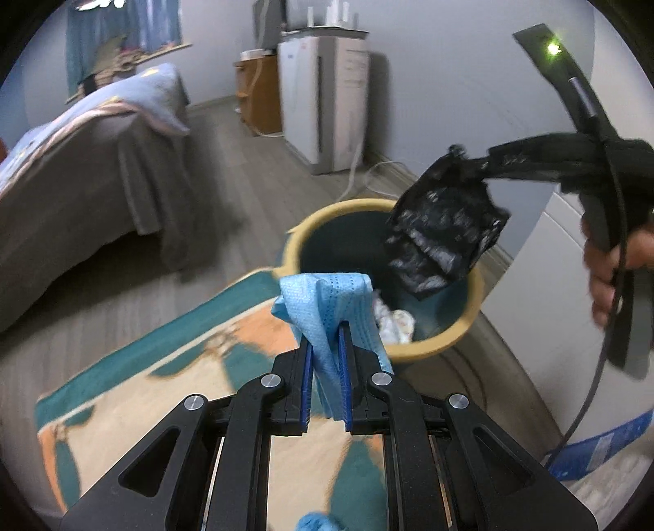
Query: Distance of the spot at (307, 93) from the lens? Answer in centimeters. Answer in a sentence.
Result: The estimated depth of the spot at (307, 93) from the camera is 73.9 cm.
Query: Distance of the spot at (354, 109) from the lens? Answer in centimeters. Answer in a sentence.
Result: The estimated depth of the spot at (354, 109) from the camera is 81.7 cm.
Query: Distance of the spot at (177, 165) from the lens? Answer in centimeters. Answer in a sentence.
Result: The estimated depth of the spot at (177, 165) from the camera is 60.3 cm.
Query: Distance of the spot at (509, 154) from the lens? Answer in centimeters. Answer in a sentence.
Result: The estimated depth of the spot at (509, 154) from the camera is 10.2 cm.
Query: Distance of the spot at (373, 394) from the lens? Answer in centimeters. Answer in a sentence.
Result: The estimated depth of the spot at (373, 394) from the camera is 7.0 cm.
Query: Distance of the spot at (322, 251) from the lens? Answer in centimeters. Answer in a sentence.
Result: The estimated depth of the spot at (322, 251) from the camera is 38.1 cm.
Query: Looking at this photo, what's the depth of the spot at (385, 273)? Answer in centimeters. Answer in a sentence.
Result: The distance between the camera and the spot at (385, 273) comes out to 48.0 cm.
